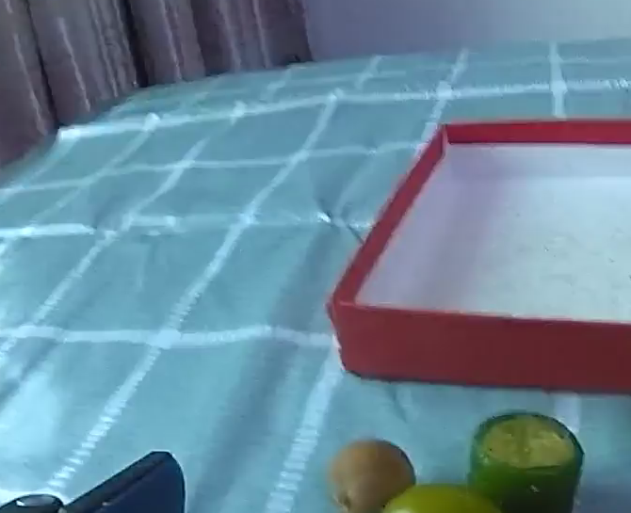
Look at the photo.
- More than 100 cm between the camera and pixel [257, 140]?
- nope
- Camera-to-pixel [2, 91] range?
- 94.0 cm
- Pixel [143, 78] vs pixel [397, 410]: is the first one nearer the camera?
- nope
